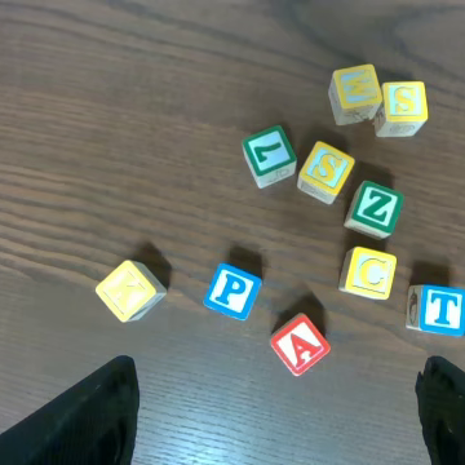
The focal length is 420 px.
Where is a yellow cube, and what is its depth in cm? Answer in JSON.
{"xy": [370, 265], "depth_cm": 28.0}
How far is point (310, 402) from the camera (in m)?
0.295
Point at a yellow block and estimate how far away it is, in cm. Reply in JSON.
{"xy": [355, 84], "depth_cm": 29.9}
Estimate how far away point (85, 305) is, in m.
0.305
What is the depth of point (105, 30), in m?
0.340
